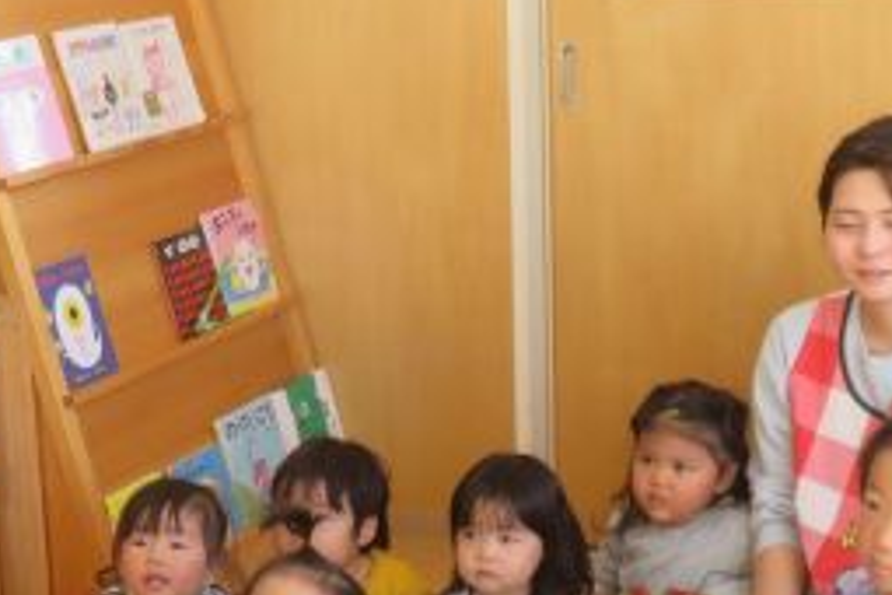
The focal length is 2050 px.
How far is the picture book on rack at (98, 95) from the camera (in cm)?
345.3
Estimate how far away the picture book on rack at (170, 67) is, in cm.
358.5
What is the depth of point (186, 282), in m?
3.590
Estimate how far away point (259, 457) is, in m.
3.643
